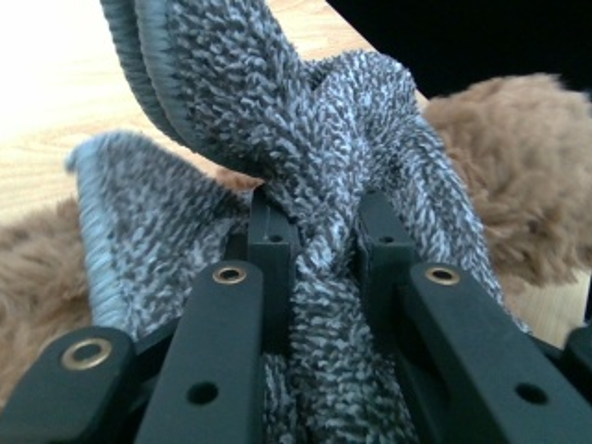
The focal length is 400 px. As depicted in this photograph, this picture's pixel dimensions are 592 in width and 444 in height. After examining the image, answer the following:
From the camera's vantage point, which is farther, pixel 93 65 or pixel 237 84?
pixel 93 65

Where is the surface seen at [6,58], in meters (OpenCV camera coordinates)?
(-0.169, -0.096, 0.229)

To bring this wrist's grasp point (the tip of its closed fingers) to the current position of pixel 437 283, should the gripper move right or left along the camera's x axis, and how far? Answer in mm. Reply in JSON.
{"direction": "right", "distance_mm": 23}

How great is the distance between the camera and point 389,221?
0.291ft

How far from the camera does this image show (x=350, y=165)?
0.095 m

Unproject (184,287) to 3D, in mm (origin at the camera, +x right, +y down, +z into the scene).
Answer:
(-26, 16, 94)

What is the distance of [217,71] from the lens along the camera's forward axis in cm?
8.1

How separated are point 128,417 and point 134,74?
0.065 m

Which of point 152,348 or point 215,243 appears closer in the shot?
point 152,348

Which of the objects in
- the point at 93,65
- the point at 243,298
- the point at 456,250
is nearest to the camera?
the point at 243,298

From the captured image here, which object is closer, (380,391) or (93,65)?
(380,391)

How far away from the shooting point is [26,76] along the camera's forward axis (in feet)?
0.751

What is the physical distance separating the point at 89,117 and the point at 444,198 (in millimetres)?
213

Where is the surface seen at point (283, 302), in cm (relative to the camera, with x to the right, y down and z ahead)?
(-0.3, 1.7, 8.4)

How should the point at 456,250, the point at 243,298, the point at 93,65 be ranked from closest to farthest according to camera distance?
the point at 243,298 < the point at 456,250 < the point at 93,65

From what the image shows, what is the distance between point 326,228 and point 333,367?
0.030m

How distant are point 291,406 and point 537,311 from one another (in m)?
0.327

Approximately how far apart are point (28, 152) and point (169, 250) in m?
0.155

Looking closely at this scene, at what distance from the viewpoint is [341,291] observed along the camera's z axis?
8.7 cm

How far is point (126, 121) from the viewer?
0.246m

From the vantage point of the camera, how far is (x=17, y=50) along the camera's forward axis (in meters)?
0.237

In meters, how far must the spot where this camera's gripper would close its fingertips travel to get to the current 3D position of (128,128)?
0.179

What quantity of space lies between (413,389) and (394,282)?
2.1 centimetres

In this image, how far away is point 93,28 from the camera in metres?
0.280

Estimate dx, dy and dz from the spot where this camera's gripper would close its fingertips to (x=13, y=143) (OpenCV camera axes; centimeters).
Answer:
(-14.7, -3.6, 9.4)

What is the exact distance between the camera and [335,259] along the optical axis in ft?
0.292

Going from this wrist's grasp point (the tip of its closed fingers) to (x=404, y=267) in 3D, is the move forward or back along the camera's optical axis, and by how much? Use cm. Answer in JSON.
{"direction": "back", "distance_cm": 2.6}
